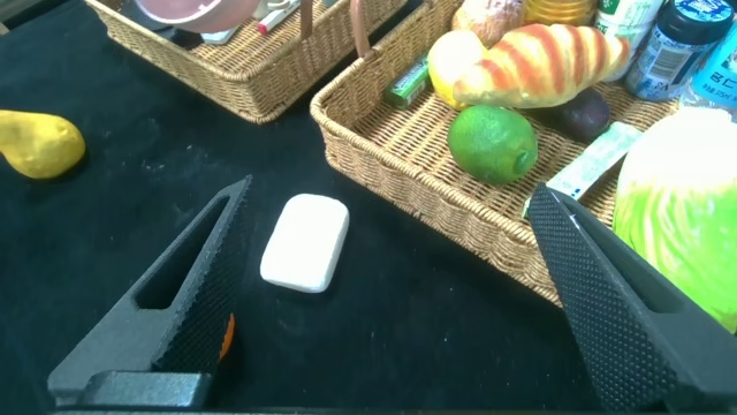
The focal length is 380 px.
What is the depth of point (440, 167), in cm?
36.7
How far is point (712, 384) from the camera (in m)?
0.067
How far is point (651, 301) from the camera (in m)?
0.088
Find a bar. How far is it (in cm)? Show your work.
Position in the image: (306, 241)
Edges: (290, 288), (321, 195)
Size in pixels = √((321 − 290)² + (288 − 195)²) = 98 px
Actual size ≈ 8.8 cm
Distance = focal length × actual size / size in pixels = 380 × 8.8 / 98 = 34.1 cm
